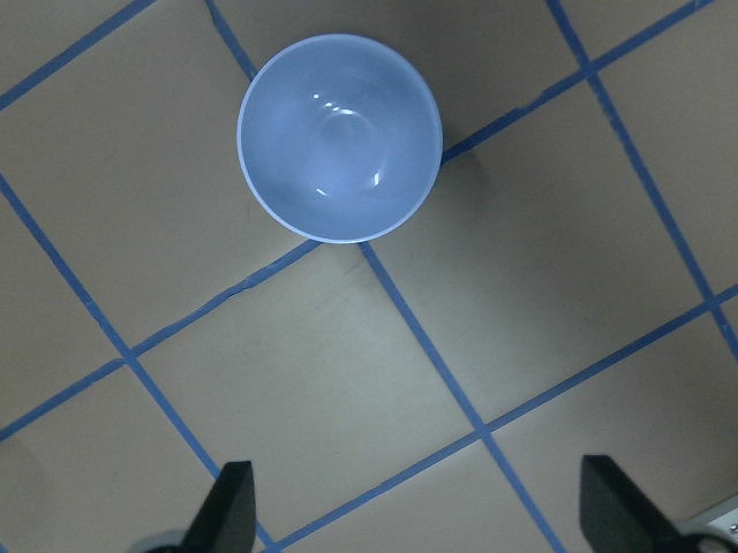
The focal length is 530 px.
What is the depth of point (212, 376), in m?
0.492
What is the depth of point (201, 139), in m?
0.453
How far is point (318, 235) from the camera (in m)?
0.401
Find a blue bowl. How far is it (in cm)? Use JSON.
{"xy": [339, 136], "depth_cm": 44.8}
